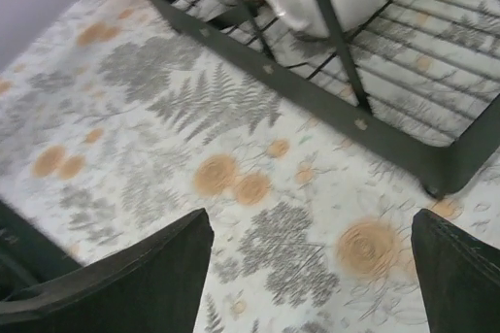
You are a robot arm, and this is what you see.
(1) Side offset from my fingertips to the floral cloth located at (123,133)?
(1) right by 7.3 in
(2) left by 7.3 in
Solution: (2) left by 7.3 in
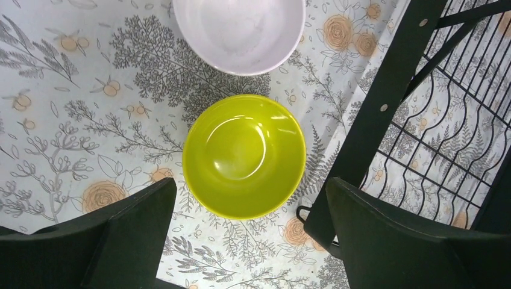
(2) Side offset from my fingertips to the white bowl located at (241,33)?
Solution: left by 0.5 in
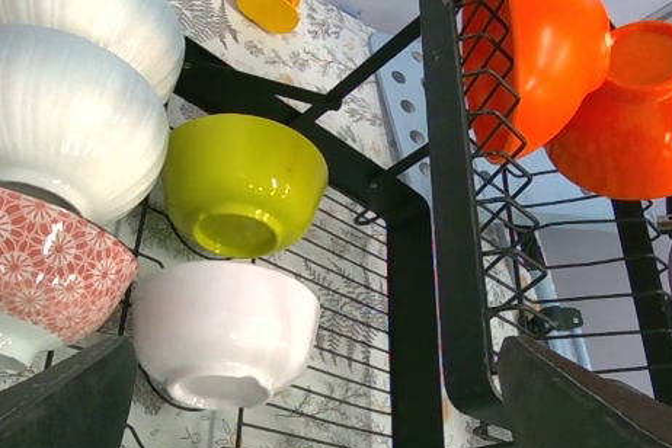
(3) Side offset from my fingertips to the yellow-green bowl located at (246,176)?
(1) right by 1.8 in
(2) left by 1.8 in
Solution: (2) left by 1.8 in
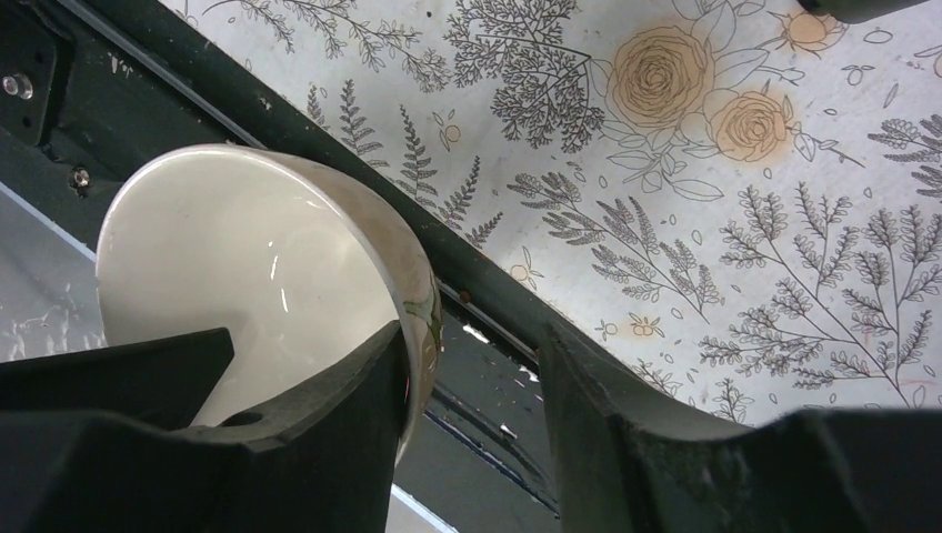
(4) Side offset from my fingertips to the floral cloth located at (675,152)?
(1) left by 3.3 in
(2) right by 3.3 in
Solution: (2) right by 3.3 in
